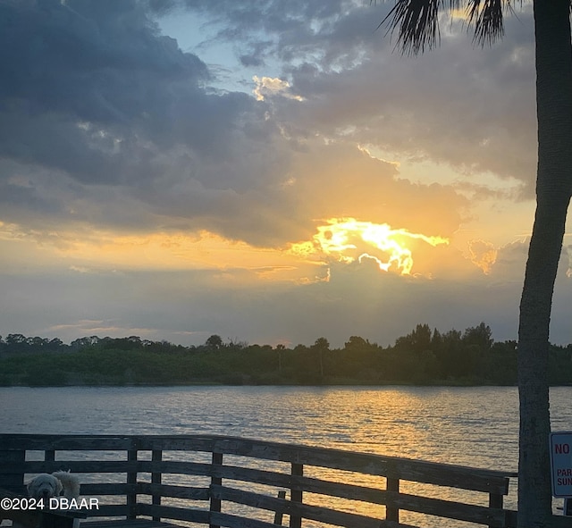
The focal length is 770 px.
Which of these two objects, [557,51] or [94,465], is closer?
[557,51]

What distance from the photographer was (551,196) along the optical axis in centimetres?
670

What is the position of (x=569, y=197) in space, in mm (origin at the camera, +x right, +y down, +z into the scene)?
(2489, -580, 6719)

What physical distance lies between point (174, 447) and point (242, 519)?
1.26 m

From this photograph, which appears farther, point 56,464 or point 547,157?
point 56,464

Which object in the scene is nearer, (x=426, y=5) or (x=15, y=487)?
(x=426, y=5)

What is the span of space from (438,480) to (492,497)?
493 mm

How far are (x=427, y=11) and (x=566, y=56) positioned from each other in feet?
4.78

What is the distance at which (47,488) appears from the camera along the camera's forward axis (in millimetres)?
6363

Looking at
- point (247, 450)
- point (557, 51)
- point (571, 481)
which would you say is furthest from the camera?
point (247, 450)

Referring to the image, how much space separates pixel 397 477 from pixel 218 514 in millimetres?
2492

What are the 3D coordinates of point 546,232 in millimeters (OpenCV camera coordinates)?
(2274, -273, 6688)

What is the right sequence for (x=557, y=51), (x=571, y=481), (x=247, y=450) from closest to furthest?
1. (x=571, y=481)
2. (x=557, y=51)
3. (x=247, y=450)

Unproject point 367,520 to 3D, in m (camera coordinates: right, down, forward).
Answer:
(0.80, 2.51, 7.51)

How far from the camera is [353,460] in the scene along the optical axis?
25.0 feet

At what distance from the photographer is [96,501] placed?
8609 mm

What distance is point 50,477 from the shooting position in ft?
21.2

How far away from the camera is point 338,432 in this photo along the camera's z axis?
79.4m

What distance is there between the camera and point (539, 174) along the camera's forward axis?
689 cm

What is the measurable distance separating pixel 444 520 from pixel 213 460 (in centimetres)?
2475

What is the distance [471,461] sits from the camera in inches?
2140

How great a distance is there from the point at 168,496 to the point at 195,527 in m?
15.0

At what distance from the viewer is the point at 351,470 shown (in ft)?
25.1
